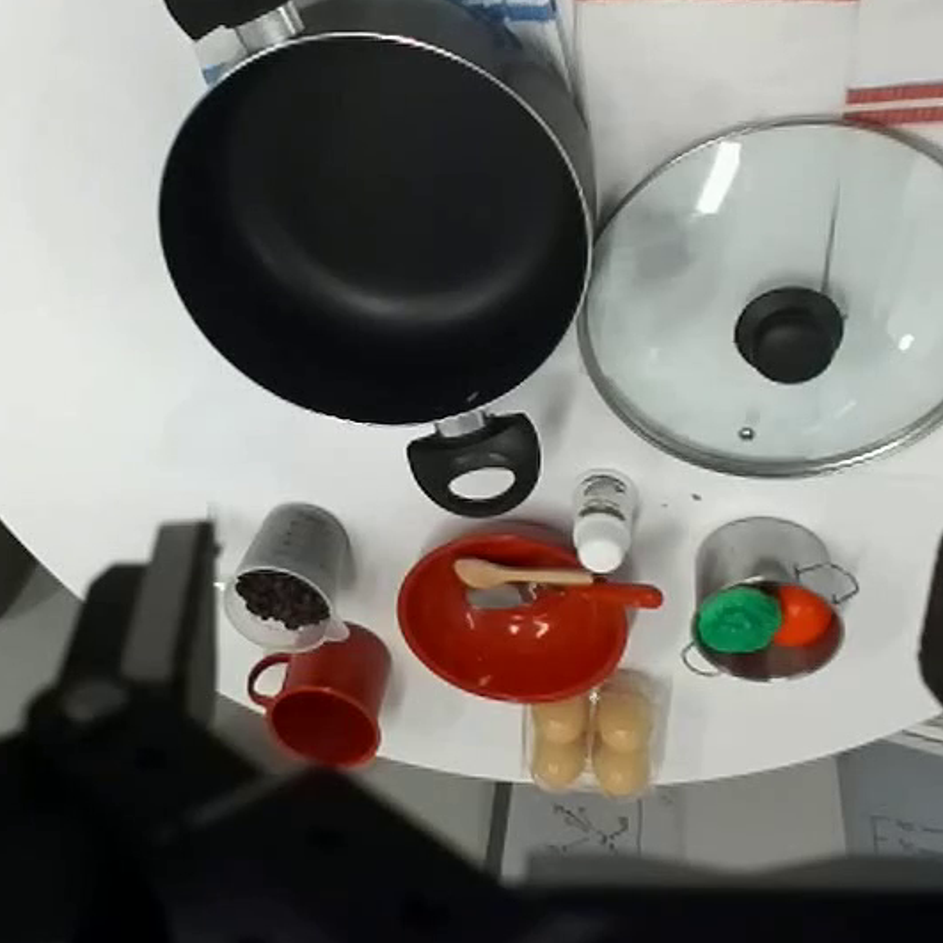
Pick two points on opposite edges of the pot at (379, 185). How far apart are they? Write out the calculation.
Actual size ≈ 26.0 cm
Opposite edges: (271, 392), (449, 3)
Apparent size = √((449 - 271)² + (392 - 3)²) = 428 px
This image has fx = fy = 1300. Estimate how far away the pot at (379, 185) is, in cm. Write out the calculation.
Depth = focal length · actual size / apparent size = 1300 · 26.0 / 428 = 79.0 cm
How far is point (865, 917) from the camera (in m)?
0.09
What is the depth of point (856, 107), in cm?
71.9
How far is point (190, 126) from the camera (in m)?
0.72
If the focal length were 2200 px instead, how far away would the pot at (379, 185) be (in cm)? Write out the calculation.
Depth = focal length · actual size / apparent size = 2200 · 26.0 / 428 = 133.6 cm
